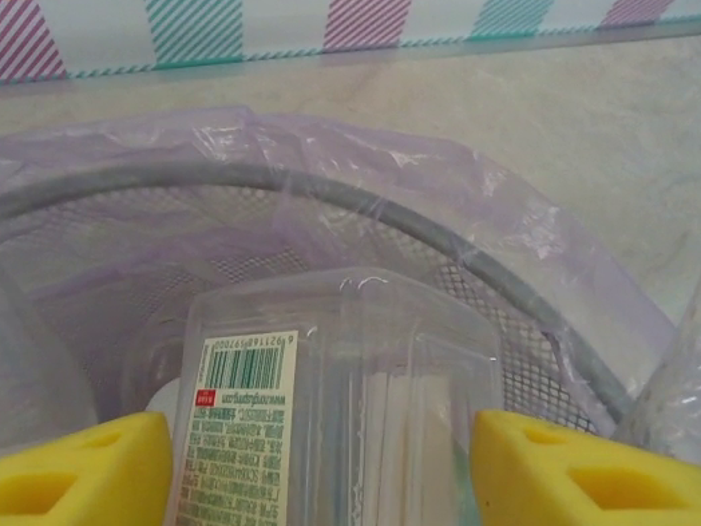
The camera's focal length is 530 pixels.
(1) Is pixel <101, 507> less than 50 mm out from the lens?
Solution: nope
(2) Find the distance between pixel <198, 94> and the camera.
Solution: about 497 mm
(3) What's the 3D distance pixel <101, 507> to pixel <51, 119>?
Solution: about 491 mm
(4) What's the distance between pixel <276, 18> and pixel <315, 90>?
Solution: about 79 mm
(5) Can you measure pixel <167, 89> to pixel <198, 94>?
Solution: about 30 mm
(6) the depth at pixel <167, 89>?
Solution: about 494 mm
